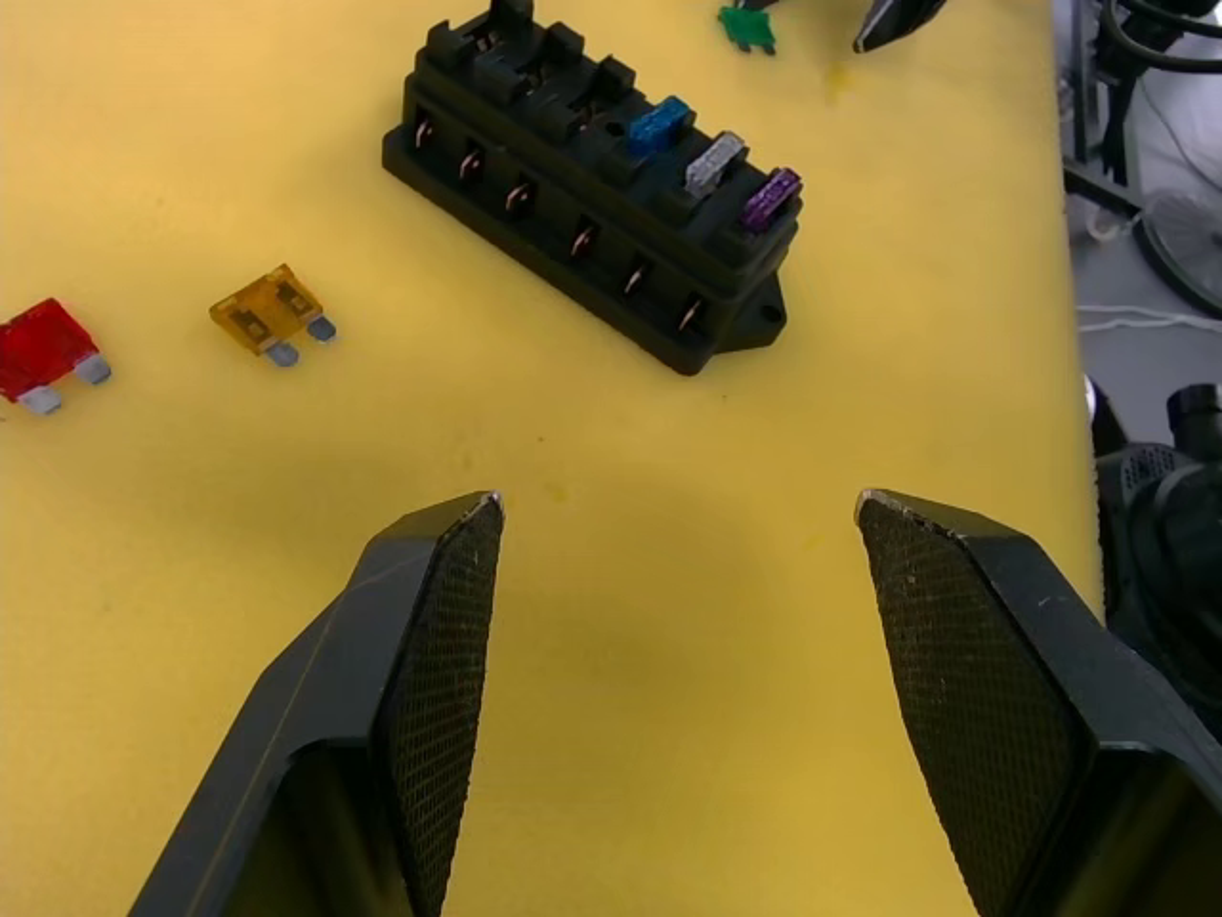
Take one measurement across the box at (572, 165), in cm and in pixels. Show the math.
True size ~ 10.2 cm
Edges: (415, 62), (784, 304)
Size in the image = sqrt((784 - 415)**2 + (304 - 62)**2) = 441 px
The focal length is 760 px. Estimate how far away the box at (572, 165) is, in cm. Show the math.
Depth = focal length * true size / size in the image = 760 * 10.2 / 441 = 17.6 cm
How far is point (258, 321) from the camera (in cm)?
15.4
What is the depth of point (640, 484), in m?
0.164
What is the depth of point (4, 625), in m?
0.122
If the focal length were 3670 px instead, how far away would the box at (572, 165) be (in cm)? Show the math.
Depth = focal length * true size / size in the image = 3670 * 10.2 / 441 = 84.9 cm
